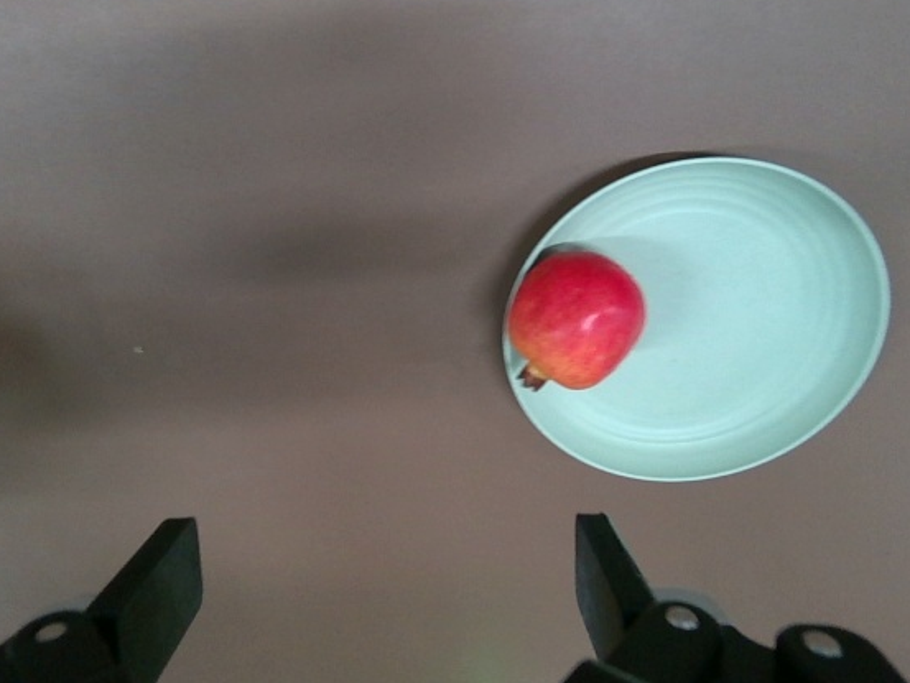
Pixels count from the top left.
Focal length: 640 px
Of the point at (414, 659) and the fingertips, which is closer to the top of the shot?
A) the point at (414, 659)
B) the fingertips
B)
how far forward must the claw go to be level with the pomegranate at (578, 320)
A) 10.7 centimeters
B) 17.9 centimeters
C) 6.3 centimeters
B)
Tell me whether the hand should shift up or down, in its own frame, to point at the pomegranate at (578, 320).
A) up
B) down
A)
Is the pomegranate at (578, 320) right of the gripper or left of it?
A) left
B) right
B)
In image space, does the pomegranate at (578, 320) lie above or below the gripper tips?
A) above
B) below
A)
